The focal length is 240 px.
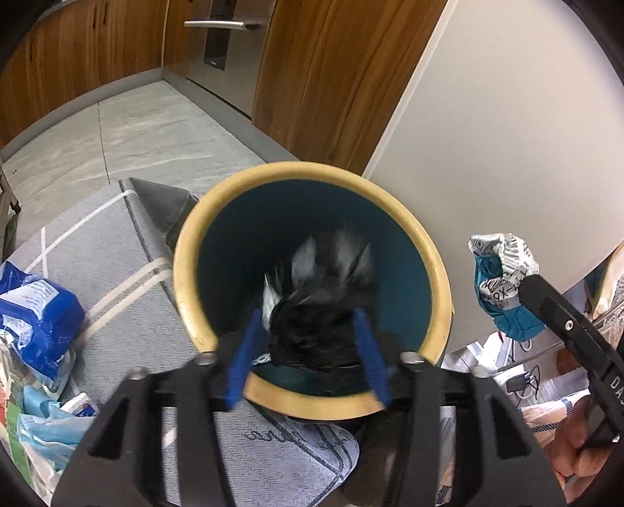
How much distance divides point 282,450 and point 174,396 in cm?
12.1

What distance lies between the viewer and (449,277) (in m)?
0.287

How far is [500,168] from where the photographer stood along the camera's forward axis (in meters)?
0.177

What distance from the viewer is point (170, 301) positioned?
174 mm

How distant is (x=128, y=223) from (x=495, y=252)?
1.027 ft

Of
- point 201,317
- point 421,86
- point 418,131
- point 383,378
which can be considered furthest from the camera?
point 418,131

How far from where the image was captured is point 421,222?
284 mm

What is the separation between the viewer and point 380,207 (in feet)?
0.906

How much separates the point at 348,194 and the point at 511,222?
201 millimetres

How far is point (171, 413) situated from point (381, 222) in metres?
0.293

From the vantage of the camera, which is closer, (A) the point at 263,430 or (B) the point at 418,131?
(A) the point at 263,430

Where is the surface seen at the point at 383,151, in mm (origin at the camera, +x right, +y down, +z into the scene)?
(95, -133, 274)

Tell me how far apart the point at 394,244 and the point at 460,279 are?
108mm

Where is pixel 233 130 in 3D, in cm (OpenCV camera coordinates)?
(-25.4, -42.1, 70.4)

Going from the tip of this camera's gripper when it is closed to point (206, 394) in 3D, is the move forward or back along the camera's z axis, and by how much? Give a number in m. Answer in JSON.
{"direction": "back", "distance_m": 0.072}

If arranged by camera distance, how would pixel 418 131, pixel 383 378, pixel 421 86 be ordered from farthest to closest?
pixel 418 131 > pixel 421 86 > pixel 383 378

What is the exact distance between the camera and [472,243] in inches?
4.90

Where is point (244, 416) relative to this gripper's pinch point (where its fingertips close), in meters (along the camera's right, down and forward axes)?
(-0.047, 0.081, 0.010)

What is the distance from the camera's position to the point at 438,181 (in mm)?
240

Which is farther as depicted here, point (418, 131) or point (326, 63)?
point (326, 63)

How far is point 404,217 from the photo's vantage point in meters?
0.263

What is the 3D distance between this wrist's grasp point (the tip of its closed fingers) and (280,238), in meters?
0.216

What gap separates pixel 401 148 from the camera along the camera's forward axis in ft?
0.838

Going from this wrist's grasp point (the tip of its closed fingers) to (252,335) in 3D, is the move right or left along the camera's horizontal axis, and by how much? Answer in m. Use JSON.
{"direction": "left", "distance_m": 0.023}

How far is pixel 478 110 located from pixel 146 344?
0.371 meters

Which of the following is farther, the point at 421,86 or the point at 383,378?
the point at 421,86

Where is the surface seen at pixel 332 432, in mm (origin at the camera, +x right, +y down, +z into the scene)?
(26, 203, 220)
